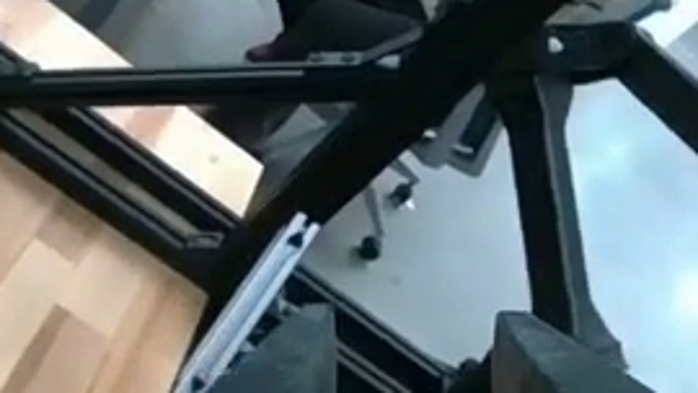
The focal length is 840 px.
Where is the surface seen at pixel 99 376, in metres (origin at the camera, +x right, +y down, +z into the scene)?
(-0.159, 0.115, 0.531)

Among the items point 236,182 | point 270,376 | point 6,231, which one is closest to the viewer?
point 270,376

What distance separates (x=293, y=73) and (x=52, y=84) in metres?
0.166

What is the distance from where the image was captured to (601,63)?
0.652 m

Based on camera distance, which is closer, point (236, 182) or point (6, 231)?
point (6, 231)

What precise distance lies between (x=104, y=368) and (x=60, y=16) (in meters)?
0.339

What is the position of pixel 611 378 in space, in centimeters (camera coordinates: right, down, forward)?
(2.7, 1.9, 8.5)

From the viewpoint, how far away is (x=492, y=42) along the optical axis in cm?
49.0

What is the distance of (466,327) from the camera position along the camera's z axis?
254.9 centimetres

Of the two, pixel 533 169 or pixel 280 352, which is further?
pixel 533 169

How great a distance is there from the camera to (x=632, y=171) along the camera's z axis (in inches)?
170.19

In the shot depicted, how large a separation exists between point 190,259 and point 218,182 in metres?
0.116

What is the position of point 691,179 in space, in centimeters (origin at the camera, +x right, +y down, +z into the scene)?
(198.9, -9.6, 486.1)

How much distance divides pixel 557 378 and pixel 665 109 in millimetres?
577

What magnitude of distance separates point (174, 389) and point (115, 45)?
1703mm

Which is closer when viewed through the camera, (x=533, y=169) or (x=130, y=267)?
(x=130, y=267)

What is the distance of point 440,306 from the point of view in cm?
253.4

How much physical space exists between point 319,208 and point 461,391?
0.790 feet

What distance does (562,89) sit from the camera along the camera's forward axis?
69.2 cm

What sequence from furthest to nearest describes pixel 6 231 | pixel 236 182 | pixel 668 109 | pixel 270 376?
pixel 236 182
pixel 668 109
pixel 6 231
pixel 270 376

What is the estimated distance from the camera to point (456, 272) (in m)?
2.713

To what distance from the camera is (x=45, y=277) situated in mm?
550

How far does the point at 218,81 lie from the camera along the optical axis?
21.23 inches
